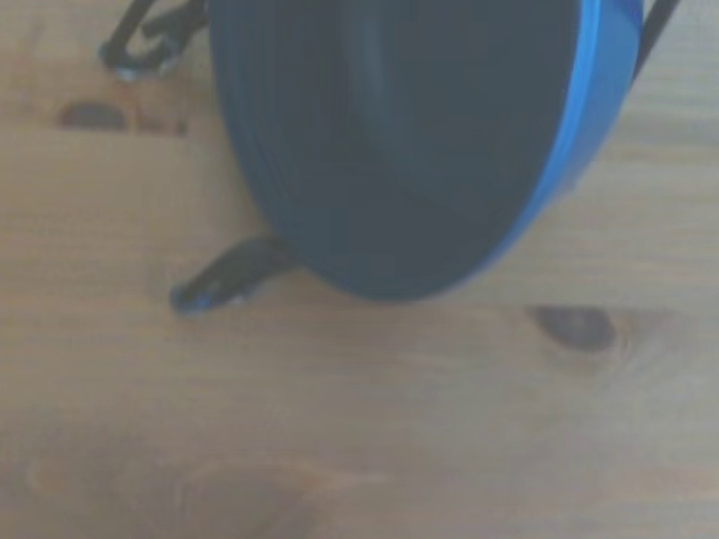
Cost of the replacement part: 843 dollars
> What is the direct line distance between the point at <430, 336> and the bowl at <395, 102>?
0.072 m
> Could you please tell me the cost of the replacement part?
The replacement part costs 843 dollars.
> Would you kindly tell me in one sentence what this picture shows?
The picture shows a slightly blurry close-up of a blue, bowl-like object with a dark interior, with dark pieces beside it, over a wooden surface.
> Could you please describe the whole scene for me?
A round, blue-rimmed object with a dark grey inside, much like a bowl or pan, is seen close up at the top of the view. Dark pieces stick out near its left side, and a thin dark bar is visible at the upper right. Below and around it is light brown wood with visible grain and a few dark knots.
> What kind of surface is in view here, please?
A light brown wooden surface
